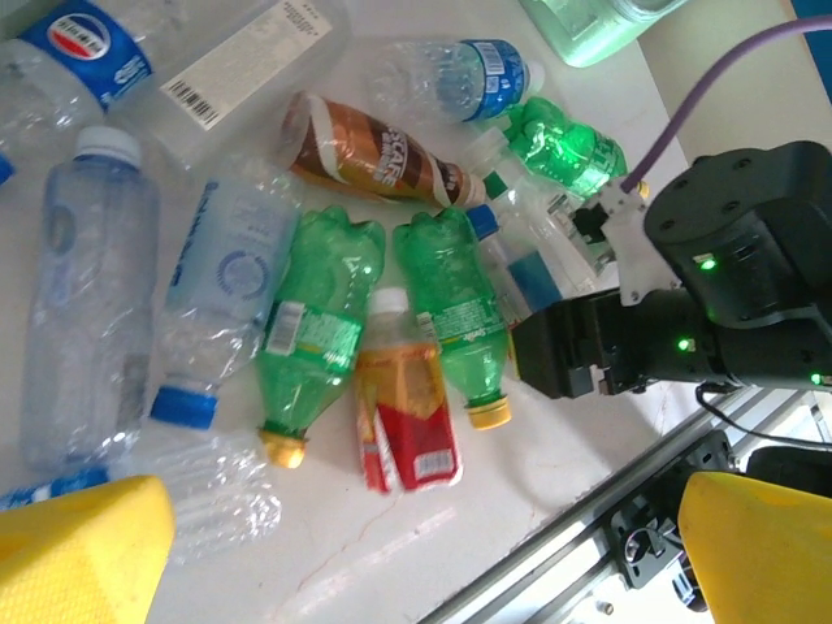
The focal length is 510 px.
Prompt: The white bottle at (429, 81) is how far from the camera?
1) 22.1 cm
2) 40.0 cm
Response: 2) 40.0 cm

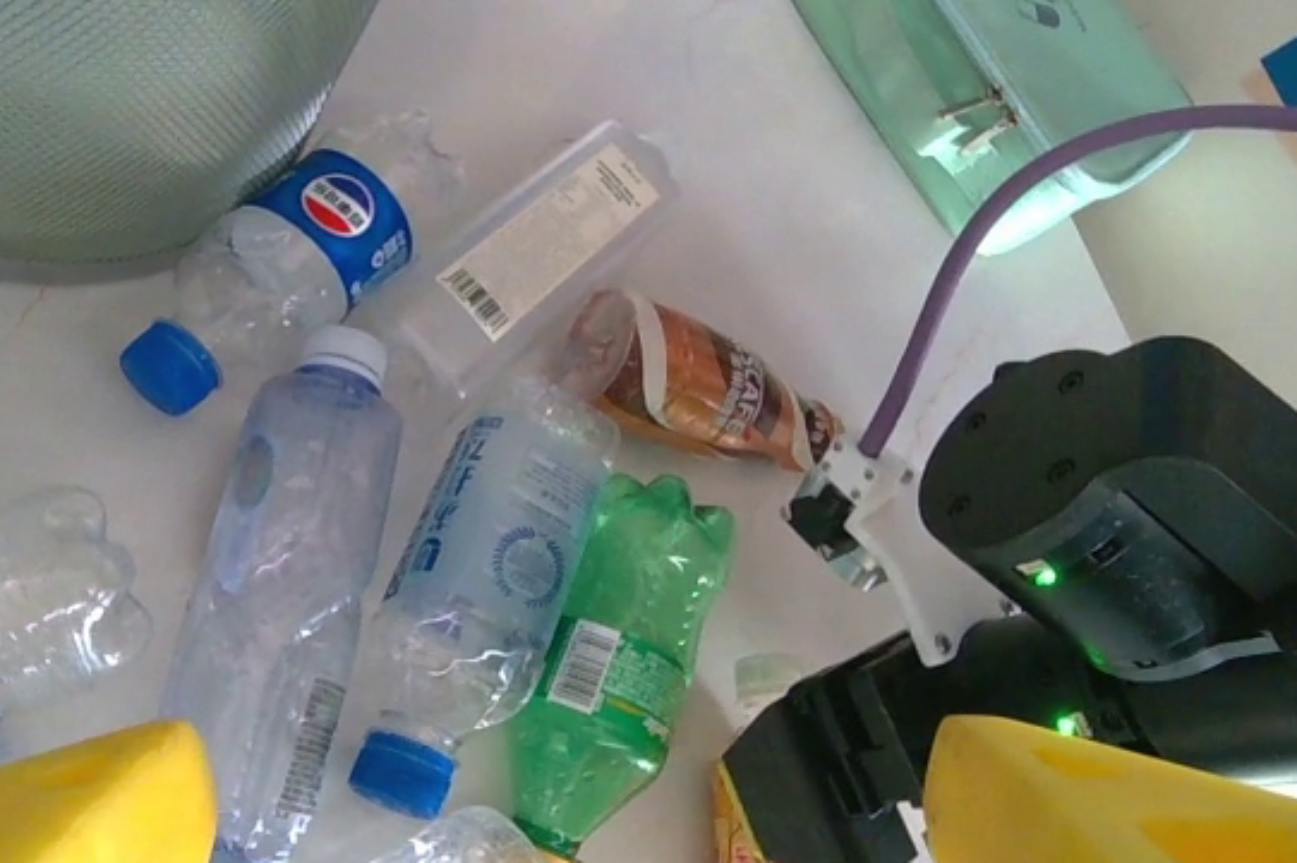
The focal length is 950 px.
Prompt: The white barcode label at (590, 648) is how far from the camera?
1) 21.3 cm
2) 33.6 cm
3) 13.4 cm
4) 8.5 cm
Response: 2) 33.6 cm

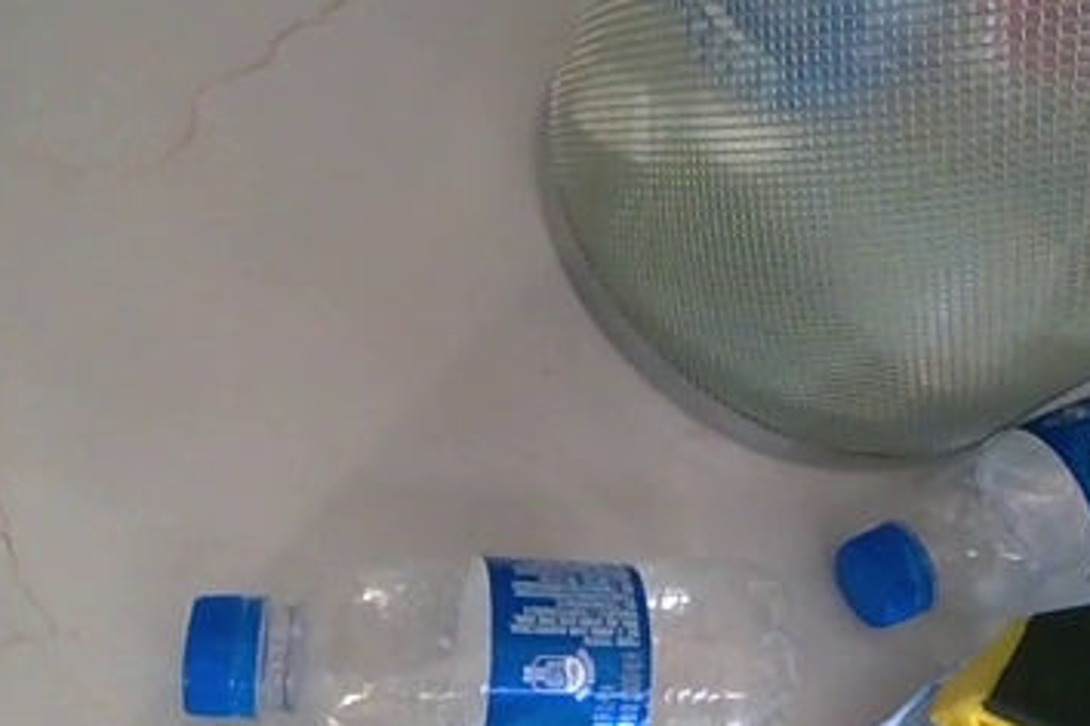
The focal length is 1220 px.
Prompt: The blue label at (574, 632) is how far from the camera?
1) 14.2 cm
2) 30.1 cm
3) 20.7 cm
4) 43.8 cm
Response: 2) 30.1 cm

